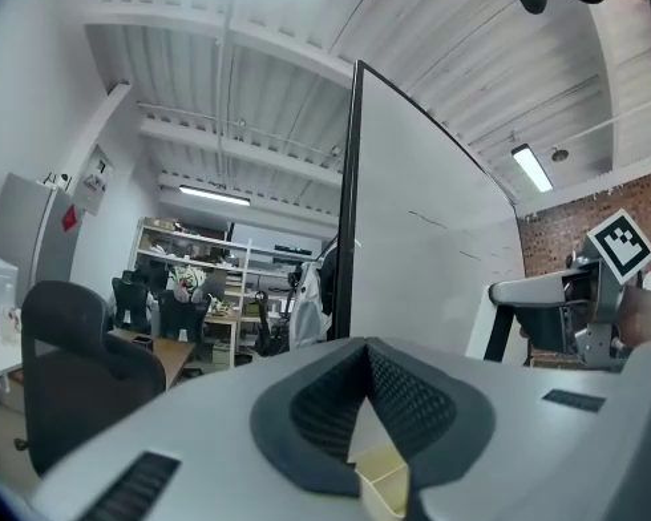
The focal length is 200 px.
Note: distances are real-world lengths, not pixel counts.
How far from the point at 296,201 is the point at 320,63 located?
327.4 centimetres

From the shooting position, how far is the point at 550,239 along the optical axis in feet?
6.784

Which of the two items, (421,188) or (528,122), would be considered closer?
(421,188)

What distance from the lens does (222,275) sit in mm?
3369

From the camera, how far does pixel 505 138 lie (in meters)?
1.604

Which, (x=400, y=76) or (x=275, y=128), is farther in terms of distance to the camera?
(x=275, y=128)

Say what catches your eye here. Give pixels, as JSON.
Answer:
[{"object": "box", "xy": [384, 500]}]

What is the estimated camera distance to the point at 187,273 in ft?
6.240

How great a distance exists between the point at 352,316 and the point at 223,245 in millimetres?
4068

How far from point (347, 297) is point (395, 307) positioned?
91 mm

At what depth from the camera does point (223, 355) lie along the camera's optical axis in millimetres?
2866

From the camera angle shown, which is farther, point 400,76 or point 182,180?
point 182,180

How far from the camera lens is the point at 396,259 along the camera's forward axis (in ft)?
1.029

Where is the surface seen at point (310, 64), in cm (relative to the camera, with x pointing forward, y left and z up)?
(115.2, 19.3, 149.8)

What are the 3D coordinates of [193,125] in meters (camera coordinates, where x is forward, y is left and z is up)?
(2.171, 1.850, 1.709)

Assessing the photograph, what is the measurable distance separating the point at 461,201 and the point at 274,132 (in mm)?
2560

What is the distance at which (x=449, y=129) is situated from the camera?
1772 millimetres

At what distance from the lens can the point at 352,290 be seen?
0.880ft
